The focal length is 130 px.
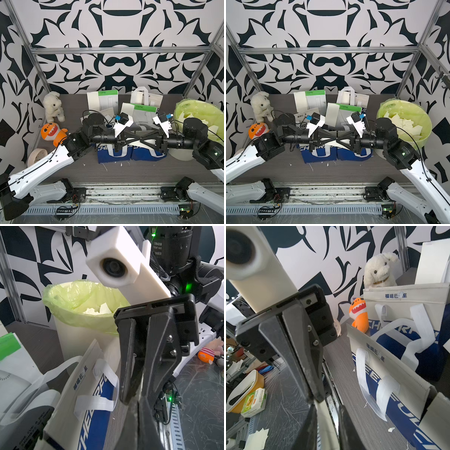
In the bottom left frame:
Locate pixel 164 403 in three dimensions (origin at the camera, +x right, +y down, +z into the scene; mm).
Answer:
(204, 235, 458)

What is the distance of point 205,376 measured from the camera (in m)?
0.570

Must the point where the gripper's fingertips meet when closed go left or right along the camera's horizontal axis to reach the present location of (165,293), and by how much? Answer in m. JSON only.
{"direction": "right", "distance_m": 0.044}

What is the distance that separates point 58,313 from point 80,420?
0.770ft

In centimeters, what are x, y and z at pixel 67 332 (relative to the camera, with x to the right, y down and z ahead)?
(-11.8, -1.6, 37.8)

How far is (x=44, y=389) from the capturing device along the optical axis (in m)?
0.357

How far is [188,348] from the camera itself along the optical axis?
5.70 inches

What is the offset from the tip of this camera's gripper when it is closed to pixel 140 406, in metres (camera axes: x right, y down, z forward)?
(-0.001, -0.006, -0.014)

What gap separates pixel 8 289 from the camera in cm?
73.4

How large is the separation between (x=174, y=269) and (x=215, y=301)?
201mm

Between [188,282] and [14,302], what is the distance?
2.828ft

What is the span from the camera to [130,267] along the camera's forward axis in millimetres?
98

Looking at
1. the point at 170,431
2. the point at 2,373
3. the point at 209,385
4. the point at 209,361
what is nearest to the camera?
the point at 2,373

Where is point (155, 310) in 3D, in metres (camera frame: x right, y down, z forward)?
(0.045, -0.027, 0.122)

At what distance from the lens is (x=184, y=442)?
14.76 inches

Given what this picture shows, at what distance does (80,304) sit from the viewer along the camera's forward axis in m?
0.529

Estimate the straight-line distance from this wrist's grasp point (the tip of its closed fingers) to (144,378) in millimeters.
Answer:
19

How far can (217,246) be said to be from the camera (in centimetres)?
42.0

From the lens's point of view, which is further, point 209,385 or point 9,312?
point 9,312

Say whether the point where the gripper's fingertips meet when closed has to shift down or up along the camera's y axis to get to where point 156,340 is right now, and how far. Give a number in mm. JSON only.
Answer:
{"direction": "up", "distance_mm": 46}

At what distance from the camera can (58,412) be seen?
20.0 cm

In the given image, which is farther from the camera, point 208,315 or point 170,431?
point 170,431

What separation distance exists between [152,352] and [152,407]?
4.2cm

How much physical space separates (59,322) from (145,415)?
0.353 m

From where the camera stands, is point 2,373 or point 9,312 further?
point 9,312

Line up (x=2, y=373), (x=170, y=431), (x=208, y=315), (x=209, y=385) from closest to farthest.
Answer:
(x=2, y=373) → (x=208, y=315) → (x=170, y=431) → (x=209, y=385)

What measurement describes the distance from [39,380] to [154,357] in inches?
11.48
